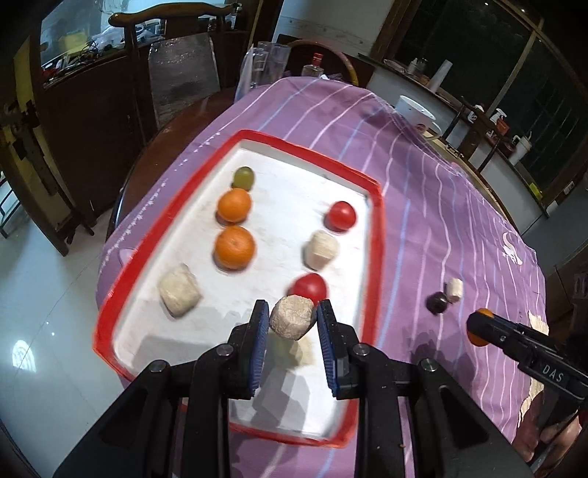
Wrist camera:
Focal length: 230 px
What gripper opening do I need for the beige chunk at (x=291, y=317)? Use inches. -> 1.1
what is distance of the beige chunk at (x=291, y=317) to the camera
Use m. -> 0.116
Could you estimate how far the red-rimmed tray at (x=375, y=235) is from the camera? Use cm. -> 24.3
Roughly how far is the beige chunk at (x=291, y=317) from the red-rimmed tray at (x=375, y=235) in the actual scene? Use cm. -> 16.6
